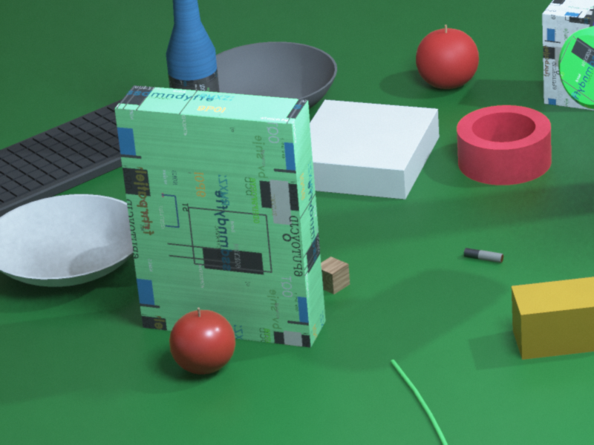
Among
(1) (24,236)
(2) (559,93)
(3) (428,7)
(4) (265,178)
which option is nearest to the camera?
(4) (265,178)

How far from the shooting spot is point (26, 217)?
2.624m

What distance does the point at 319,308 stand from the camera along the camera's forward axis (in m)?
2.407

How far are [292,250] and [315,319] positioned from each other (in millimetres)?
99

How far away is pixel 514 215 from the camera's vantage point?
2599mm

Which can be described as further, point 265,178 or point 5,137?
point 5,137

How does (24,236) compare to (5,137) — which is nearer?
(24,236)

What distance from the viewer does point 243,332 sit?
2.409m

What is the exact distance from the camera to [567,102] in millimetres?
2816

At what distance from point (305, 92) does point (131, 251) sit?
467 mm

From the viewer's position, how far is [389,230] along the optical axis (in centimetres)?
259.1

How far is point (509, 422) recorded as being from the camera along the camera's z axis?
2.249m

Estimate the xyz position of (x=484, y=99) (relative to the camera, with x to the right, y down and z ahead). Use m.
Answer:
(0.238, -0.157, 2.855)

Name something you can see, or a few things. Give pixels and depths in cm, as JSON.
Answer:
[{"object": "cube", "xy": [335, 275], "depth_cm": 247.1}, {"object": "box", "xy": [223, 211], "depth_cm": 233.6}]

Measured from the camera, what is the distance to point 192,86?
2.708m

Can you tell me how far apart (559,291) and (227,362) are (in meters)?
0.354

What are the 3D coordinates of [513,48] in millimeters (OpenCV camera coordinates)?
(286, -230, 2973)

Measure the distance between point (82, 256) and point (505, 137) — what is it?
0.541 metres
